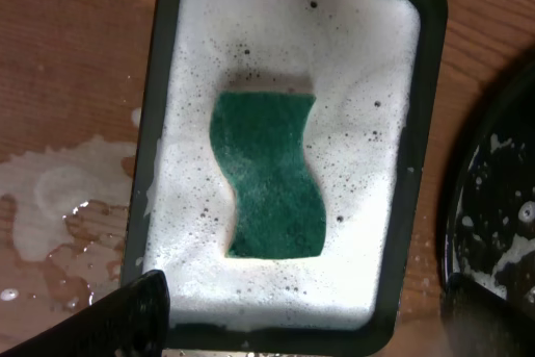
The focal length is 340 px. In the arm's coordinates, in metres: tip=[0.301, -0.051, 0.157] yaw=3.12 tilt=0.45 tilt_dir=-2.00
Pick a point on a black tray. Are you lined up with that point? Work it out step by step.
Black tray: pixel (408, 170)
Going straight down, the gripper lands at: (265, 210)
Gap right in the image ≈ 0.110 m
Gap up in the image ≈ 0.027 m
Image right, in the arm's axes = (cos(yaw), sin(yaw)) = (cos(3.12), sin(3.12)) = (-1.000, 0.022)
Image up, in the arm's axes = (-sin(yaw), cos(yaw)) = (-0.022, -1.000)
Move = gap right × image right + gap up × image up = 0.110 × (-1.000, 0.022) + 0.027 × (-0.022, -1.000) = (-0.111, -0.025) m
Target = tip + move = (0.301, -0.051) + (-0.111, -0.025) = (0.190, -0.076) m
Length of the move = √((-0.111)² + (-0.025)²) = 0.114 m
Lined up (within 0.02 m)? 0.114 ≥ 0.02, so no
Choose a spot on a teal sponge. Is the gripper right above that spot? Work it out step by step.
Teal sponge: pixel (269, 175)
Going straight down, the gripper lands at: (265, 210)
Gap right in the image ≈ 0.002 m
Gap up in the image ≈ 0.024 m
Image right, in the arm's axes = (cos(yaw), sin(yaw)) = (cos(3.12), sin(3.12)) = (-1.000, 0.022)
Image up, in the arm's axes = (-sin(yaw), cos(yaw)) = (-0.022, -1.000)
Move = gap right × image right + gap up × image up = 0.002 × (-1.000, 0.022) + 0.024 × (-0.022, -1.000) = (-0.003, -0.024) m
Target = tip + move = (0.301, -0.051) + (-0.003, -0.024) = (0.298, -0.075) m
Length of the move = √((-0.003)² + (-0.024)²) = 0.024 m
Lined up (within 0.02 m)? 0.024 ≥ 0.02, so no
